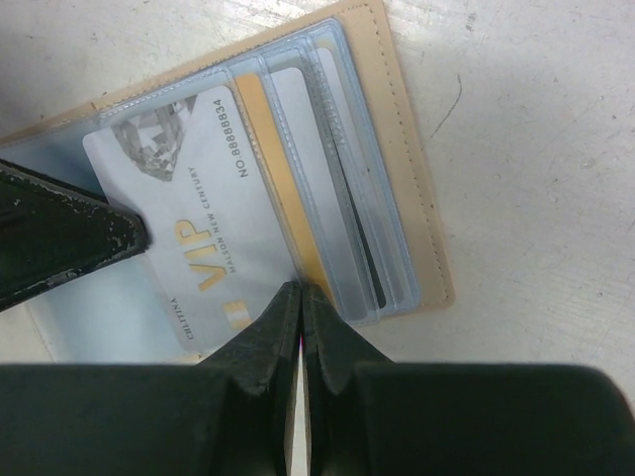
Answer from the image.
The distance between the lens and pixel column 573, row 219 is 0.142 m.
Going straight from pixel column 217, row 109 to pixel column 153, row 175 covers 0.032 m.
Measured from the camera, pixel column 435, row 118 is 0.138 m away.
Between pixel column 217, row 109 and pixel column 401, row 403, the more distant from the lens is pixel column 217, row 109.
